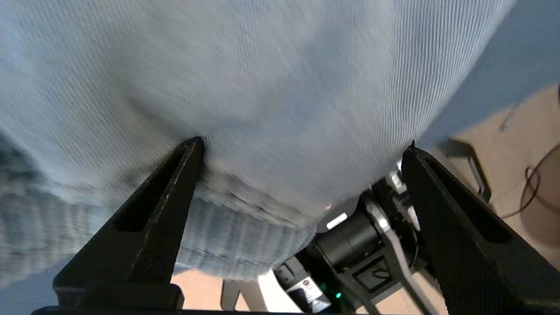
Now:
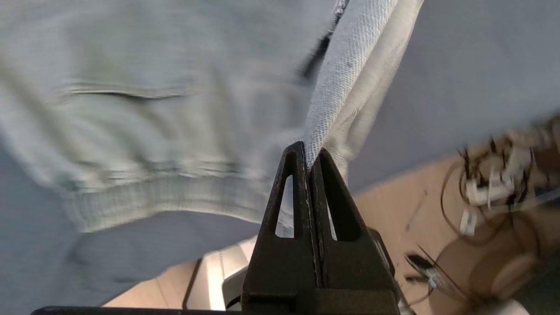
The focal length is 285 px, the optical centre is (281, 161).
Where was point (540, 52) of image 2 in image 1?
out of view
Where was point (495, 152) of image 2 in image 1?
out of view
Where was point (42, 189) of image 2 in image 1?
out of view
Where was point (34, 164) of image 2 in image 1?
out of view
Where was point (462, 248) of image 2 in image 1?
out of view
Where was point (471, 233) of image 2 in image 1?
out of view
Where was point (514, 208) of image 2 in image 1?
out of view
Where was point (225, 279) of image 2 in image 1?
hidden
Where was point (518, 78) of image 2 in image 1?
out of view
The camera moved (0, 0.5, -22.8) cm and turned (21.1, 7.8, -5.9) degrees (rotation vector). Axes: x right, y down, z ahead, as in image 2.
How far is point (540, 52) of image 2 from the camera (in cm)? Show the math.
Match in image 1: out of view, so can't triangulate
Estimated depth ~ 47.6 cm
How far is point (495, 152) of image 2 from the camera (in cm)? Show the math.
Match in image 1: out of view, so can't triangulate
Estimated depth ~ 124.9 cm
